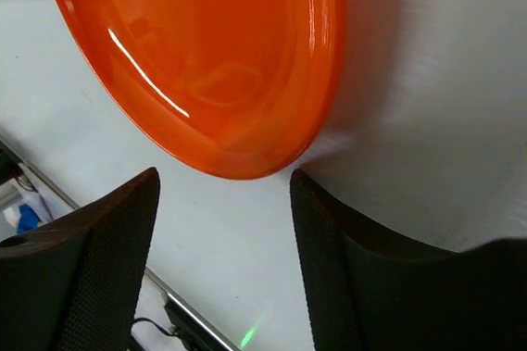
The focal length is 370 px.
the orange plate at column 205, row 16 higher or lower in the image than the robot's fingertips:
higher
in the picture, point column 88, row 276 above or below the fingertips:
below
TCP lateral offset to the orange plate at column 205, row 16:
left: 6mm
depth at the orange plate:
129mm
